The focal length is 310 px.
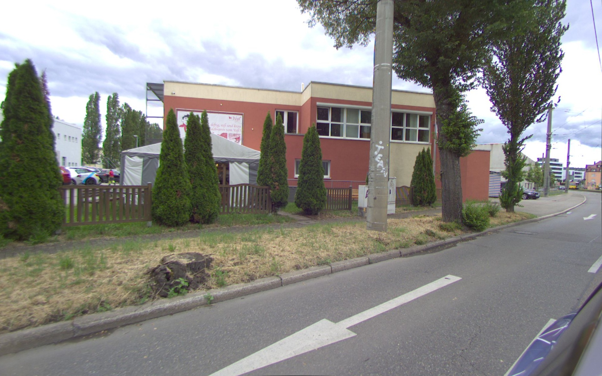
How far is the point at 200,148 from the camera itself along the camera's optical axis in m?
8.99

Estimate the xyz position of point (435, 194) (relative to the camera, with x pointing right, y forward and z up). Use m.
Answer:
(7.74, 17.40, -0.55)

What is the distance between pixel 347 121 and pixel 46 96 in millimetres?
15360

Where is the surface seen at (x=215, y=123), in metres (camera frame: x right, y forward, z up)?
(-5.19, 19.91, 3.74)

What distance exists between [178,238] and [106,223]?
1.89 meters

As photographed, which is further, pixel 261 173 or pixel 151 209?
pixel 261 173

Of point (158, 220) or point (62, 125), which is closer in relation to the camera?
point (158, 220)

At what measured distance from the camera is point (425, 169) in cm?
1688

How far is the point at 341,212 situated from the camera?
1261 cm

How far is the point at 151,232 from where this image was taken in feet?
25.3

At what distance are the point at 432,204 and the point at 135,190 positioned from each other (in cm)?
1538

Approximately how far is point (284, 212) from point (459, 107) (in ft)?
23.2

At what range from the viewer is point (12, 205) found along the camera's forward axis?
609cm

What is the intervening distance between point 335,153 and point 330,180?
204 cm

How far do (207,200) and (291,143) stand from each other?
10.3 metres

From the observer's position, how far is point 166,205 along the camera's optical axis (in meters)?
8.03

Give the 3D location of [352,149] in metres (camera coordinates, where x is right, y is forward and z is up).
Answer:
(3.44, 19.26, 2.08)

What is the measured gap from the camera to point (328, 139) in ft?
62.1

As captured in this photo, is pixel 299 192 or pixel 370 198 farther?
pixel 299 192

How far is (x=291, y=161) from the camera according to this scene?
60.6 feet

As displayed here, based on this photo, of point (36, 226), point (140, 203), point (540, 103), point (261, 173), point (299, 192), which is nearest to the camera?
point (36, 226)

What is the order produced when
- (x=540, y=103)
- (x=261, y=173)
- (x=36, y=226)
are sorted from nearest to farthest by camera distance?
1. (x=36, y=226)
2. (x=261, y=173)
3. (x=540, y=103)

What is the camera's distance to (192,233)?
7872 mm
